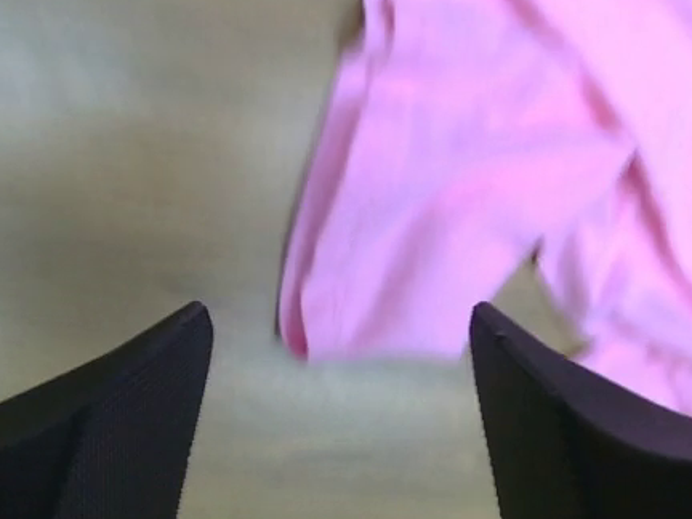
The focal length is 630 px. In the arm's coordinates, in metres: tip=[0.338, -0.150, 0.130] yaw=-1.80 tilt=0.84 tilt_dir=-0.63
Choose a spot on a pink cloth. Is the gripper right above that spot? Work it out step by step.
Pink cloth: pixel (606, 71)
Where the gripper would land: (236, 257)
Offset right in the picture: about 0.180 m
Offset up in the picture: about 0.081 m
Picture right, in the arm's axes = (cos(yaw), sin(yaw)) = (cos(-1.80), sin(-1.80)) = (-0.227, -0.974)
Picture up, in the arm's axes = (-sin(yaw), cos(yaw)) = (0.974, -0.227)
Move = offset right * picture right + offset up * picture up = 0.180 * (-0.227, -0.974) + 0.081 * (0.974, -0.227) = (0.038, -0.194) m
Target = tip + move = (0.338, -0.150) + (0.038, -0.194) = (0.376, -0.344) m
Length of the move = sqrt(0.038^2 + (-0.194)^2) = 0.198 m
Lined up (within 0.02 m)? 0.198 >= 0.02, so no
